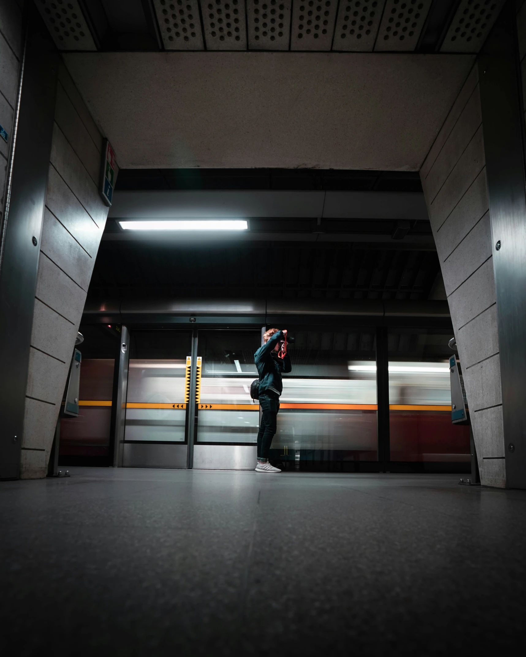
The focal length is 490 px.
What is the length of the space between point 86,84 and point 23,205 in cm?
141

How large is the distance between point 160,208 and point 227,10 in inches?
107

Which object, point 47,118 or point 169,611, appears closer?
point 169,611

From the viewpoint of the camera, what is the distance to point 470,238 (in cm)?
356

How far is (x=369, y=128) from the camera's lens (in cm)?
416

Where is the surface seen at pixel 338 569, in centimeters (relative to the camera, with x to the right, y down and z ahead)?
(11, 36, 71)

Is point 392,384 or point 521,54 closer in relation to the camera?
point 521,54

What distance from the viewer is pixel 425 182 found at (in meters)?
4.57

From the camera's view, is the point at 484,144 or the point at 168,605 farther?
the point at 484,144

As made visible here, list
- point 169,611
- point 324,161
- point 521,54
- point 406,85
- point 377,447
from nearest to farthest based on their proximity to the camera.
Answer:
point 169,611 → point 521,54 → point 406,85 → point 324,161 → point 377,447

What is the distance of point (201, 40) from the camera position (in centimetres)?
345

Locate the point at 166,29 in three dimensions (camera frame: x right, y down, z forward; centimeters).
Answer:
(-67, -208, 338)

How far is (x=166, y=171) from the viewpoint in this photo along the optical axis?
562 centimetres

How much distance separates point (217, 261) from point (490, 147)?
18.5ft

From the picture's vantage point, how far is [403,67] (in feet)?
11.9

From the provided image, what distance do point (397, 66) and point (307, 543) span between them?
3.68 meters

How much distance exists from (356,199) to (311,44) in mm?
2224

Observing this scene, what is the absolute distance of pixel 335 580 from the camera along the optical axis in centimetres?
65

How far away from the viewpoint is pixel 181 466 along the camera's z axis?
7820 mm

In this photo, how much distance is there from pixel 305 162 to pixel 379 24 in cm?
147

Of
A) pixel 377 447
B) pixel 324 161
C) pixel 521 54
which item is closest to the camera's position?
pixel 521 54

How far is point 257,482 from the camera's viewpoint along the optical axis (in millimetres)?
3221

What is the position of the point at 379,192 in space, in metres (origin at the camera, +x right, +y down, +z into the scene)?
(1.28, -1.50, 5.37)
